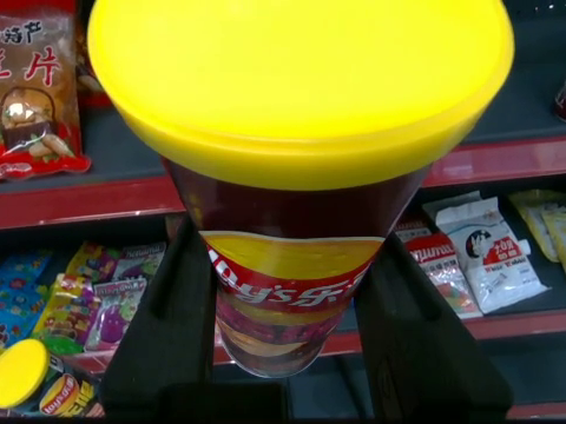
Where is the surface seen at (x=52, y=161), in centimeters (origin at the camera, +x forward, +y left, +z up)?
(40.0, 25.2, 5.5)

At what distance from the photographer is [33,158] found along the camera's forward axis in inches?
15.55

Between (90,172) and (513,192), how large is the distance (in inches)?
35.89

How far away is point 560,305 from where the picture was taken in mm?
750

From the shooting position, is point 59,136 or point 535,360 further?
point 535,360

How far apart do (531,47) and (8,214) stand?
26.94 inches

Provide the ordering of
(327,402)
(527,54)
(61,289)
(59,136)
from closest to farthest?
(59,136) < (527,54) < (61,289) < (327,402)

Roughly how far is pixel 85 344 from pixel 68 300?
0.344 ft

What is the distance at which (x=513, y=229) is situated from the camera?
0.857 m

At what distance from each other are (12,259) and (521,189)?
1181 millimetres

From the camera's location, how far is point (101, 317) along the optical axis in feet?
2.324

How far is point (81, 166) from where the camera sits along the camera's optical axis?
0.401 meters

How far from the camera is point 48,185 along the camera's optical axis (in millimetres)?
395

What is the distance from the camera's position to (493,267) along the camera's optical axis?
0.769 metres

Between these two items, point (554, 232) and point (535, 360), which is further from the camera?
point (535, 360)

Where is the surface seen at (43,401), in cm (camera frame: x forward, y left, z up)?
(37.3, 24.8, -19.6)

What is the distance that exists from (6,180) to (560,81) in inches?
25.80

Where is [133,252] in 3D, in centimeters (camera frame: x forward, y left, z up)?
(84.7, 34.0, -9.3)

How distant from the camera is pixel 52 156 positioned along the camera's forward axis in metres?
0.398

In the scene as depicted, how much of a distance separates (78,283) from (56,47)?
50.3cm

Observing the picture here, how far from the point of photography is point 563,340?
1.129 m

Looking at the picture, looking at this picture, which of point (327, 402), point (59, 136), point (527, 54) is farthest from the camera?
point (327, 402)

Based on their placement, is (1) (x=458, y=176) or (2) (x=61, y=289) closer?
(1) (x=458, y=176)
